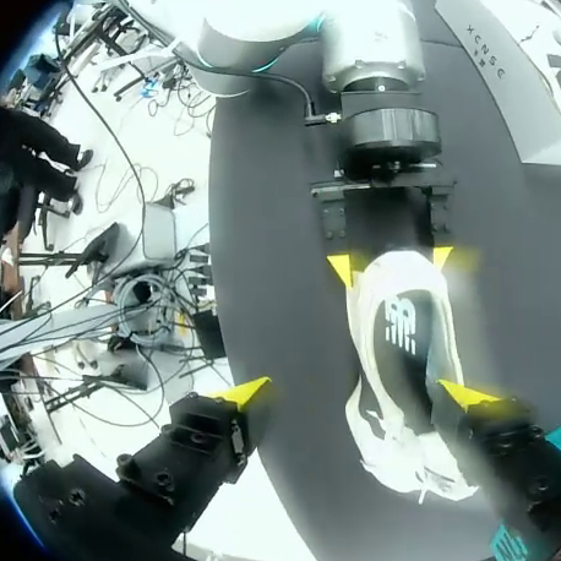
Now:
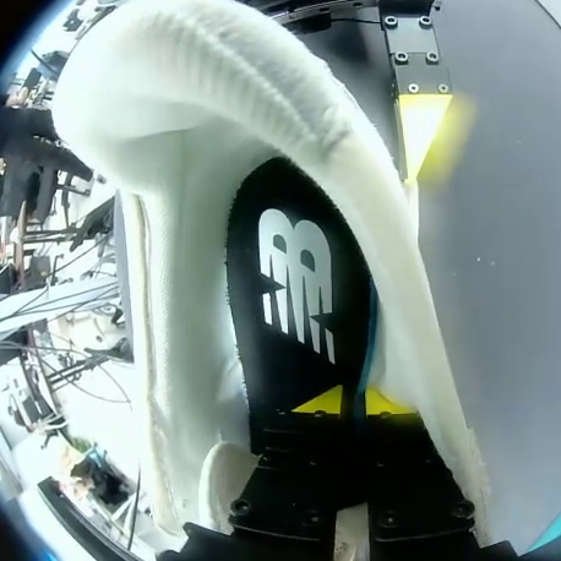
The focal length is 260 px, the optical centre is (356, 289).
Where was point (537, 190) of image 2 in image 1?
[478, 268]
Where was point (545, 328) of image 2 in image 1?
[483, 330]
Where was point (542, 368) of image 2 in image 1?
[484, 349]
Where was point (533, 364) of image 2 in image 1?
[479, 348]
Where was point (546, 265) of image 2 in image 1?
[482, 302]
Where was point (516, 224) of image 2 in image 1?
[467, 285]
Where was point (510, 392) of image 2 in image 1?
[470, 362]
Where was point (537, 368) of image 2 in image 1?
[482, 349]
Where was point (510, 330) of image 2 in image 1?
[466, 332]
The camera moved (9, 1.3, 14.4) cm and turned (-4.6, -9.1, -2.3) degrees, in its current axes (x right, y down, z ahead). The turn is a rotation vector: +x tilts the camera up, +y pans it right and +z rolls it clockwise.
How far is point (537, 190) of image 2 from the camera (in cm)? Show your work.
In image 1: (478, 268)
Lens distortion: too large to triangulate
Estimated depth ≈ 10.6 cm
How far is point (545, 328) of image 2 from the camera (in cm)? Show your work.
In image 1: (483, 330)
Lens distortion: too large to triangulate
Estimated depth ≈ 11.6 cm
